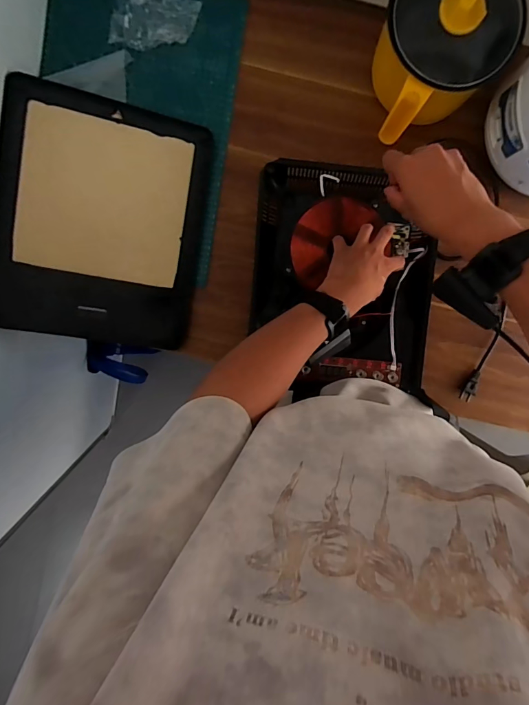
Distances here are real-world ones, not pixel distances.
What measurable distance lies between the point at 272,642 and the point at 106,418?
1.36 metres

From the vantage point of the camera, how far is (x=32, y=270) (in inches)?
23.59

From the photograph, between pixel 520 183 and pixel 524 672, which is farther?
pixel 520 183

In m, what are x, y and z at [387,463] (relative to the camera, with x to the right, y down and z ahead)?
(0.105, 0.094, 0.327)

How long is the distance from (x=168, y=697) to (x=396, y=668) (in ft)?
0.34

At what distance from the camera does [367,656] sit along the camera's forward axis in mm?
185

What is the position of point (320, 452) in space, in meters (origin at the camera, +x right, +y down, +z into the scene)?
(0.049, 0.085, 0.334)

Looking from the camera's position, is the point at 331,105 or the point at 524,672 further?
the point at 331,105

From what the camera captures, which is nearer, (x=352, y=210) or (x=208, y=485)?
(x=208, y=485)

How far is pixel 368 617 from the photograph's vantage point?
202 millimetres

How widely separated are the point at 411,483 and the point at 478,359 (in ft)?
1.38

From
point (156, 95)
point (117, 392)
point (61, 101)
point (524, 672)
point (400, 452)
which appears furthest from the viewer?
point (117, 392)

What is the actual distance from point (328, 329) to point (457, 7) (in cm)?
42.2

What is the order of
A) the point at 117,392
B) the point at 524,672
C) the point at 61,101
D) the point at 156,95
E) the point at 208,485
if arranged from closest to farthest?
the point at 524,672, the point at 208,485, the point at 61,101, the point at 156,95, the point at 117,392

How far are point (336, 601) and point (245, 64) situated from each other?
699 mm

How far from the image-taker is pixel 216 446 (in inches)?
12.03

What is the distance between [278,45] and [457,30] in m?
0.27

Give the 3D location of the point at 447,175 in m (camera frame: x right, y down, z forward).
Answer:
(0.170, -0.165, 0.344)

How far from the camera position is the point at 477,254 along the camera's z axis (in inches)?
12.98

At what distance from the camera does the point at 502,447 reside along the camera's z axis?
1238 millimetres

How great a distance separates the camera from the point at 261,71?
595 millimetres

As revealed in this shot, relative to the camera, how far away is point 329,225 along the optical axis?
568mm

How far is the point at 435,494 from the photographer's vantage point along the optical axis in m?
0.30
